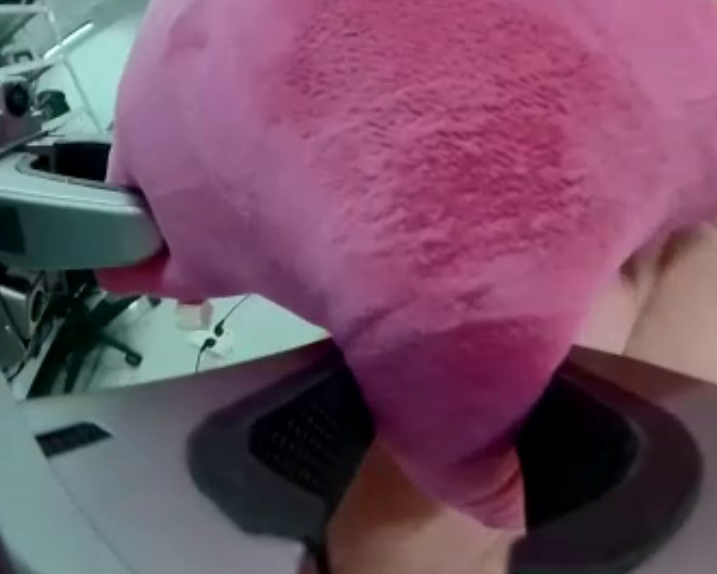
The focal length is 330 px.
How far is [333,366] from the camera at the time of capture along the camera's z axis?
0.284 ft

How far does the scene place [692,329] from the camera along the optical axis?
0.194 meters

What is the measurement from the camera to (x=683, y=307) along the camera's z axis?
198 millimetres

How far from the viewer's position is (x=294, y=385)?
0.075m

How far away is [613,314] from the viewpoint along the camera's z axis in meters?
0.218

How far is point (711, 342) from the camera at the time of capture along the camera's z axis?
18.3 centimetres

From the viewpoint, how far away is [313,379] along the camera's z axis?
7.9 centimetres
